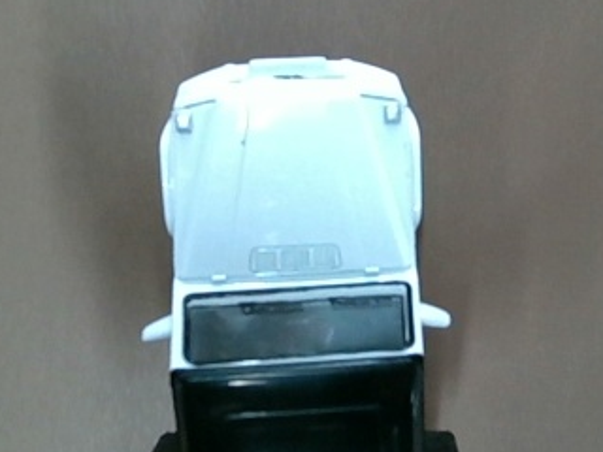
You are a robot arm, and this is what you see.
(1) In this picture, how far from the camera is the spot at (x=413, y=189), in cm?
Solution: ~14.1 centimetres
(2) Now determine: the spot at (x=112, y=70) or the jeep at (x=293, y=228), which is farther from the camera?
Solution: the spot at (x=112, y=70)
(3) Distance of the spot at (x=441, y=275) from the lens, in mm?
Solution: ~173 millimetres
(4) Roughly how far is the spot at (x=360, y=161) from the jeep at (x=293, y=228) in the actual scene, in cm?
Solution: ~1.8 centimetres
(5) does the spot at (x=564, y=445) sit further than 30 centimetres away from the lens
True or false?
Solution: false
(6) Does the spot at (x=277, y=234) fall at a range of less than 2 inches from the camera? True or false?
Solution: false
